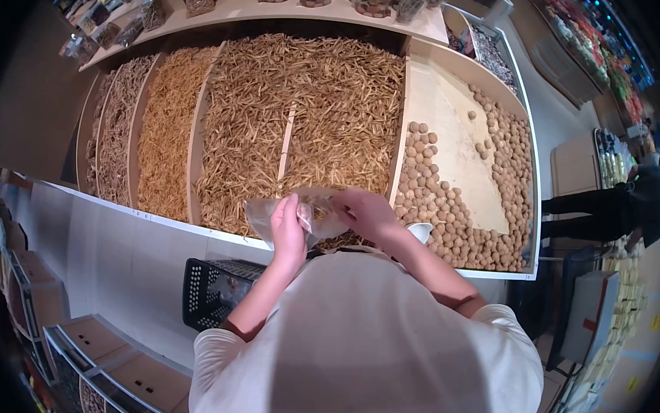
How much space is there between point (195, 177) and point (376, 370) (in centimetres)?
69.5

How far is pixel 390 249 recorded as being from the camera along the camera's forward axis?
418mm

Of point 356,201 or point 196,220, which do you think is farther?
point 196,220

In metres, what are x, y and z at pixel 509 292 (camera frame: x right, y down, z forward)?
(1.518, 0.722, 1.442)

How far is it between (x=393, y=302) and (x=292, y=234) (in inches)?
8.00

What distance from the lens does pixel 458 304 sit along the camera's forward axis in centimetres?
37.2

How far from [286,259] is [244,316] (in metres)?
0.145

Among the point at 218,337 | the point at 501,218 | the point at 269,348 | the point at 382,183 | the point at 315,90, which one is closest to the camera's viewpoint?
the point at 269,348

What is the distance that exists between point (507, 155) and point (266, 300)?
3.108 ft

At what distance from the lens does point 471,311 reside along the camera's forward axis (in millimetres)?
326

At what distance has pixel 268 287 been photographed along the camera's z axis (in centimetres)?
40.0

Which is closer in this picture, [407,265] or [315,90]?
[407,265]

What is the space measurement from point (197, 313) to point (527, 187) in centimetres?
172.5

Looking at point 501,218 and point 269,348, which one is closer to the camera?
point 269,348

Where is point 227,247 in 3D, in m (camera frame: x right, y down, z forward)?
(-0.682, 0.268, 1.438)

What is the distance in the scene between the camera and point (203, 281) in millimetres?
1122

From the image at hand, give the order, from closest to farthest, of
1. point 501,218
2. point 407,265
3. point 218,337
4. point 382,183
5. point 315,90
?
point 218,337 → point 407,265 → point 315,90 → point 382,183 → point 501,218

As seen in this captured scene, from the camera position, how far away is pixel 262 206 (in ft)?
1.930

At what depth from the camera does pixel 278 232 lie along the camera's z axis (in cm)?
40.9

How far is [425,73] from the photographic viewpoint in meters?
0.641

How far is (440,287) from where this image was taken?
388mm

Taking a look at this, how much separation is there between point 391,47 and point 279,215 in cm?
59.4

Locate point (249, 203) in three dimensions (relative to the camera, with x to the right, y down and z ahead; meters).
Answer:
(-0.204, -0.008, 0.574)
